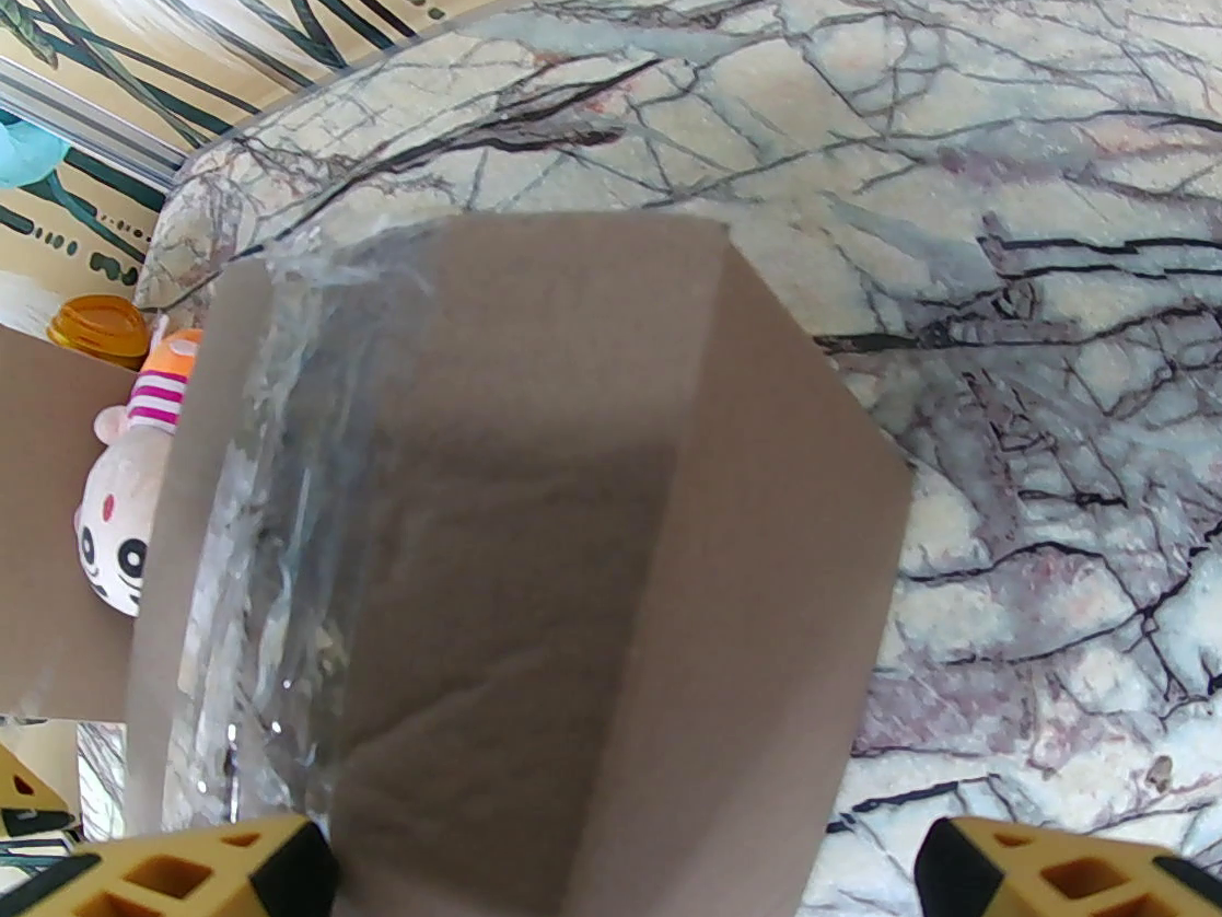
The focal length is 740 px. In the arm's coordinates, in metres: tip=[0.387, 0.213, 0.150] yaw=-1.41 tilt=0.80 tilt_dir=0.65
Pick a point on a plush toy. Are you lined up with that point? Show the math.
Plush toy: pixel (114, 520)
Spot straight below the gripper: (647, 808)
Offset right in the image ≈ -0.332 m
Offset up in the image ≈ 0.058 m
Image right, in the arm's axes = (cos(yaw), sin(yaw)) = (cos(-1.41), sin(-1.41)) = (0.160, -0.987)
Image up, in the arm's axes = (-sin(yaw), cos(yaw)) = (0.987, 0.160)
Move = offset right × image right + offset up × image up = -0.332 × (0.160, -0.987) + 0.058 × (0.987, 0.160) = (0.004, 0.337) m
Goal = tip + move = (0.387, 0.213) + (0.004, 0.337) = (0.391, 0.550) m
Distance to move = √(0.004² + 0.337²) = 0.337 m
Lined up (within 0.02 m)? 0.337 ≥ 0.02, so no
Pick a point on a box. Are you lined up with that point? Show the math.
Box: pixel (635, 512)
Spot straight below the gripper: (647, 808)
Offset right in the image ≈ 0.003 m
Offset up in the image ≈ 0.040 m
Image right, in the arm's axes = (cos(yaw), sin(yaw)) = (cos(-1.41), sin(-1.41)) = (0.160, -0.987)
Image up, in the arm's axes = (-sin(yaw), cos(yaw)) = (0.987, 0.160)
Move = offset right × image right + offset up × image up = 0.003 × (0.160, -0.987) + 0.040 × (0.987, 0.160) = (0.040, 0.003) m
Goal = tip + move = (0.387, 0.213) + (0.040, 0.003) = (0.427, 0.216) m
Distance to move = √(0.040² + 0.003²) = 0.040 m
Lined up (within 0.02 m)? 0.040 ≥ 0.02, so no
